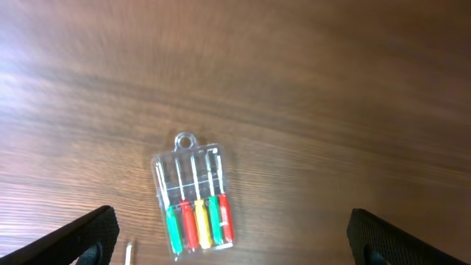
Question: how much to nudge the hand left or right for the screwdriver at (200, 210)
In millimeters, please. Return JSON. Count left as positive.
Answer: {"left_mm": 36}

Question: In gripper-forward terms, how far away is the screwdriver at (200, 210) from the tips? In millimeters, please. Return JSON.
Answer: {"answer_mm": 128}

